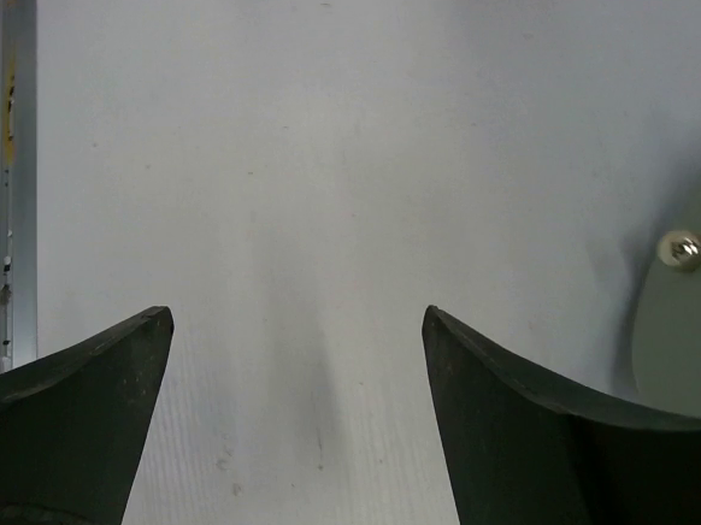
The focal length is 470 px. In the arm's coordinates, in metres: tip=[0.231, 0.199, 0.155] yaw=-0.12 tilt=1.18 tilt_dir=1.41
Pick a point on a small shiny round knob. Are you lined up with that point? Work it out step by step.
Small shiny round knob: pixel (678, 246)
Where the gripper would land if lowered vertically: (284, 361)
Error right in the picture ≈ 0.211 m
Error up in the picture ≈ 0.059 m
Picture right, in the arm's axes = (cos(yaw), sin(yaw)) = (cos(-0.12), sin(-0.12)) = (0.993, -0.120)
Picture up, in the arm's axes = (-sin(yaw), cos(yaw)) = (0.120, 0.993)
Move = error right × picture right + error up × picture up = 0.211 × (0.993, -0.120) + 0.059 × (0.120, 0.993) = (0.217, 0.033) m
Goal = tip + move = (0.231, 0.199) + (0.217, 0.033) = (0.448, 0.232) m
Distance to move = √(0.217² + 0.033²) = 0.219 m
Lined up (within 0.02 m)? 0.219 ≥ 0.02, so no
